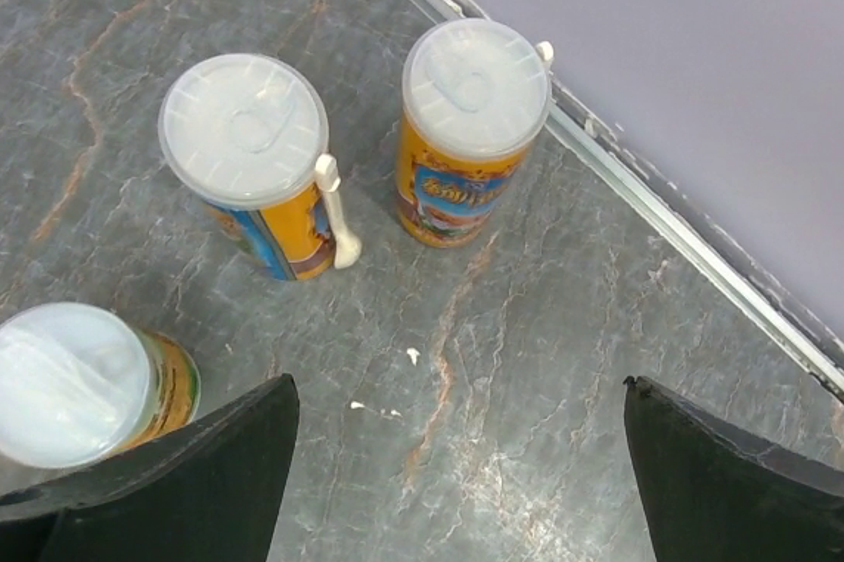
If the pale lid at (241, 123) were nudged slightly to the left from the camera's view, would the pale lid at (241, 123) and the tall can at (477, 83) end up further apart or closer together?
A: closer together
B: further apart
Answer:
B
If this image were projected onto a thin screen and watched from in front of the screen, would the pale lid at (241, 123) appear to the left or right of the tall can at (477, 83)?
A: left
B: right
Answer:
A
